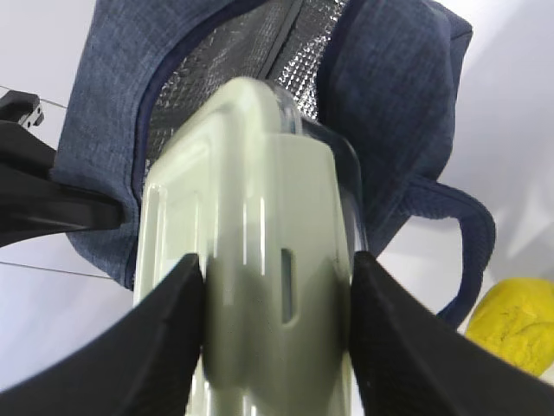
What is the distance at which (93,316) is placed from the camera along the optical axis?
1075 millimetres

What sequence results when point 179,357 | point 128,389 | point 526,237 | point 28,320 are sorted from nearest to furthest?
point 128,389 → point 179,357 → point 526,237 → point 28,320

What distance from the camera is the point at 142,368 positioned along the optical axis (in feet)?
0.219

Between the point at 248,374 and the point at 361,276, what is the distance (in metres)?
0.035

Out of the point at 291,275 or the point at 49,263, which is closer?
the point at 291,275

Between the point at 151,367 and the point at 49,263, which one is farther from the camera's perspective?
the point at 49,263

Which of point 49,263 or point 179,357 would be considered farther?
point 49,263

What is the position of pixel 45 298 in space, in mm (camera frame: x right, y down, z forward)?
(-554, 252, 1016)

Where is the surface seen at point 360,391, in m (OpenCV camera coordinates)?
(0.020, 0.048, 0.104)

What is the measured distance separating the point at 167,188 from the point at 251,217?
5.8 centimetres

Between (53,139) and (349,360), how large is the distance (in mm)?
971

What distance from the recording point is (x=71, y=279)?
1.035 meters

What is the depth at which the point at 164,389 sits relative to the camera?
3.03 inches

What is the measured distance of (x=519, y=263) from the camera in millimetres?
283

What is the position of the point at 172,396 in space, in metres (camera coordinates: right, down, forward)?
(-0.021, 0.040, 0.083)

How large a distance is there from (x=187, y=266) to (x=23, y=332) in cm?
111.6

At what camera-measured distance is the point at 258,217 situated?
0.330 ft

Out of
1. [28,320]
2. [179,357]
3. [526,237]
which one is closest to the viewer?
[179,357]

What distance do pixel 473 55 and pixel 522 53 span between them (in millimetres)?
41

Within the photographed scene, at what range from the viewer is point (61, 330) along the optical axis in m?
1.045

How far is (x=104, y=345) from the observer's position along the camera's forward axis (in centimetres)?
7.4

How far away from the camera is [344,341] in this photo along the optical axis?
105 millimetres
